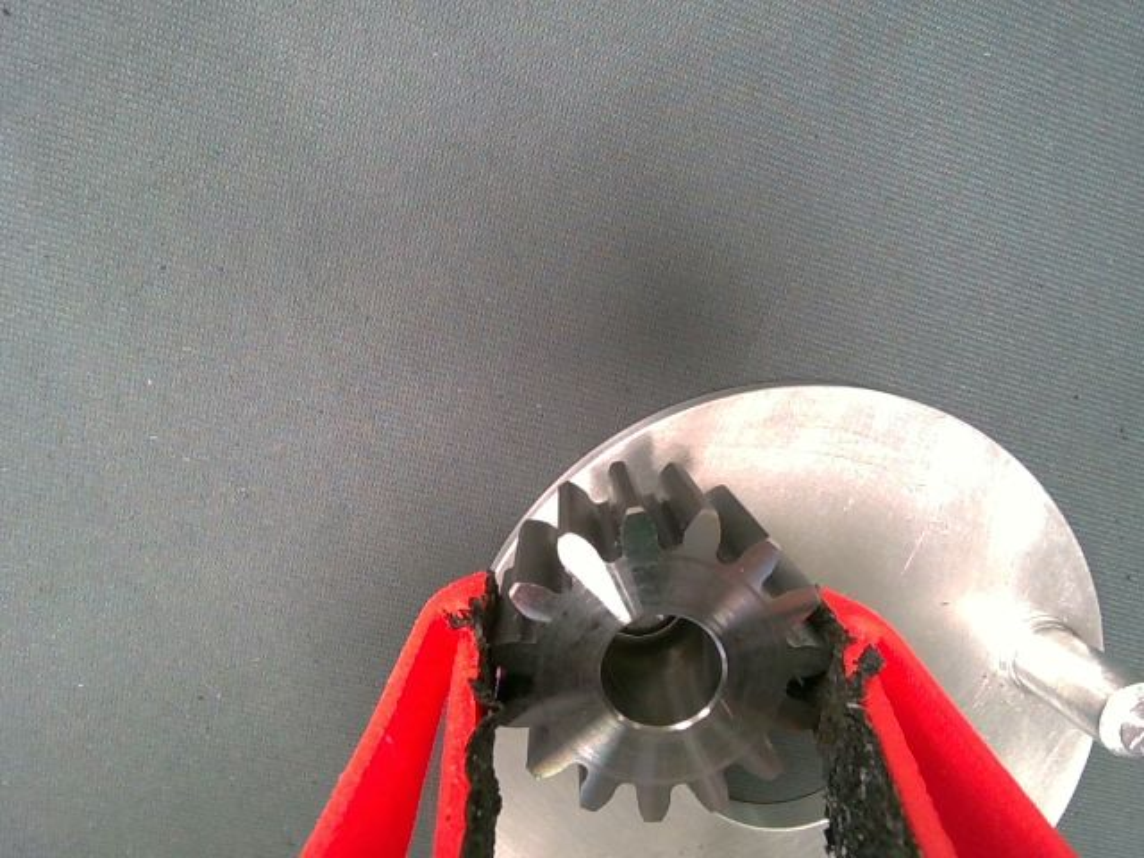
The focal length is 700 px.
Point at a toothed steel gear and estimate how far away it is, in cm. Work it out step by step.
Location: (653, 642)
Opposite edges: (504, 613), (817, 671)
Size in the image = √((817 - 504)² + (671 - 613)²) = 318 px
Actual size ≈ 3.9 cm
Depth = focal length · actual size / size in the image = 700 · 3.9 / 318 = 8.6 cm
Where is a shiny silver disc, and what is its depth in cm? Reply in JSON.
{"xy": [903, 510], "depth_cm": 13.1}
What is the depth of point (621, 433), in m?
0.131
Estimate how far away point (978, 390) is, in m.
0.138
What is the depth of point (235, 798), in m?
0.138
